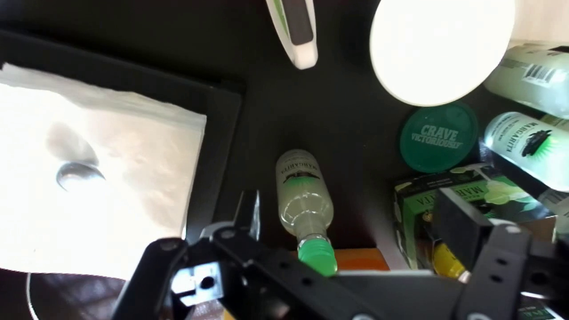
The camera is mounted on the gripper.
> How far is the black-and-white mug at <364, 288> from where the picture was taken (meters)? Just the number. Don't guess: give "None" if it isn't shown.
None
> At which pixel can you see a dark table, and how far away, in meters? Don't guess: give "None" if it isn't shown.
<356, 133>, 0.358 m
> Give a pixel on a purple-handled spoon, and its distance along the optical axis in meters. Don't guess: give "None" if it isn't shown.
None
